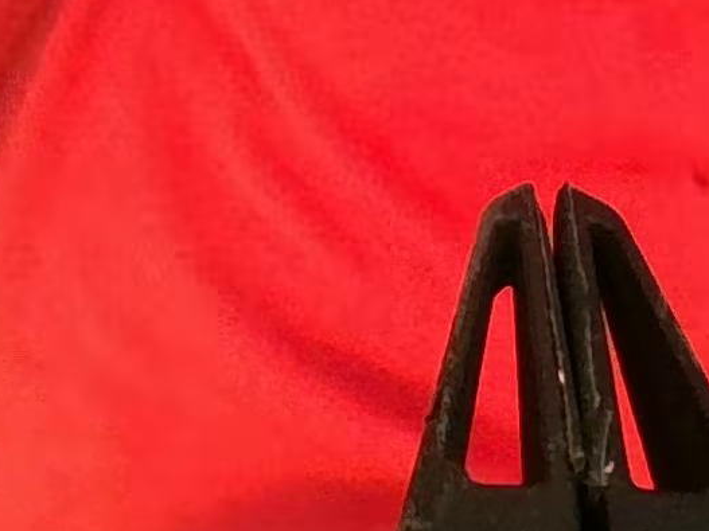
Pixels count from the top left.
**The red fabric at pixel 221,129 is less than 4 inches from camera, true?**
no

**Estimate the distance between the camera and pixel 560,123.**
around 5.8 inches

**Give an estimate of the distance between pixel 560,123 and pixel 292,202.**
around 2.2 inches

